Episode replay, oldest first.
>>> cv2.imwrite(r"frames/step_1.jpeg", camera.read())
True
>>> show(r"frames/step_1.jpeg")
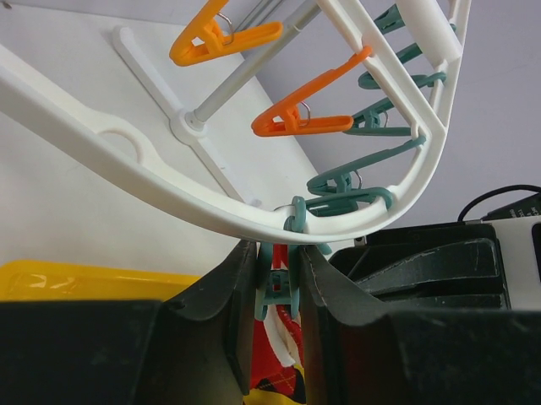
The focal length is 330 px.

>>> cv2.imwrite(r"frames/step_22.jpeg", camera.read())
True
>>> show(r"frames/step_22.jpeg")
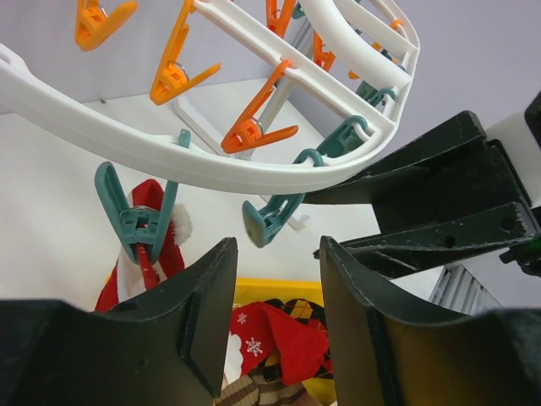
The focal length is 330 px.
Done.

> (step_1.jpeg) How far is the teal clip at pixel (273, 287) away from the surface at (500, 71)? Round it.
approx. 74 cm
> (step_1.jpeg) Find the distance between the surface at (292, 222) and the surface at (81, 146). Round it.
approx. 7 cm
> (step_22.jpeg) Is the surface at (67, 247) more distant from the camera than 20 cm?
yep
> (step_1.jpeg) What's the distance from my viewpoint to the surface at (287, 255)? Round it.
approx. 12 cm
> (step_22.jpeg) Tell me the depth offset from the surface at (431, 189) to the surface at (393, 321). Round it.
approx. -18 cm
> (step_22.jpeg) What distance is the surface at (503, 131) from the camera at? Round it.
approx. 21 cm
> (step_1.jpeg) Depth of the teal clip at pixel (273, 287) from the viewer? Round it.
approx. 13 cm
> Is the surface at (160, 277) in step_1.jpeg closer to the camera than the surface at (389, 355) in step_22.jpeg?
nope
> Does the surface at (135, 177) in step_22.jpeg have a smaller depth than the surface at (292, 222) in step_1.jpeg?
nope
